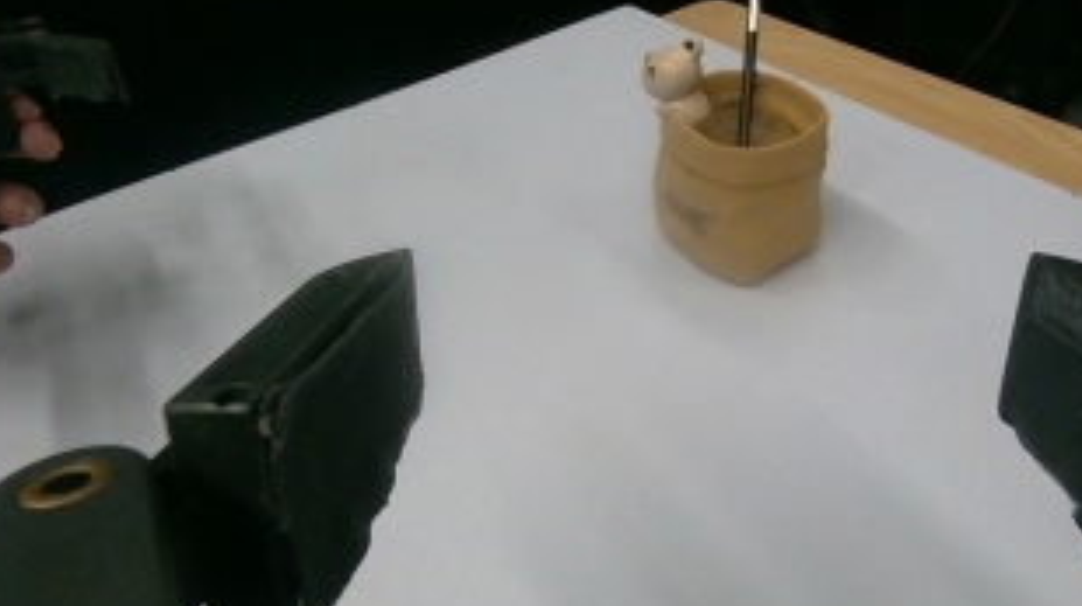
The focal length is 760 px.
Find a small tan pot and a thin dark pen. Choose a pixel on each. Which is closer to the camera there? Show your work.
Small tan pot: at (740, 176), depth ≈ 32.3 cm
Thin dark pen: at (751, 22), depth ≈ 35.7 cm
Compare the depths: 32.3 < 35.7
Closer to the camera: small tan pot
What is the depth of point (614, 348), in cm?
34.0
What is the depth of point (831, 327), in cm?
33.8
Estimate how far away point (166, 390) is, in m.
0.34
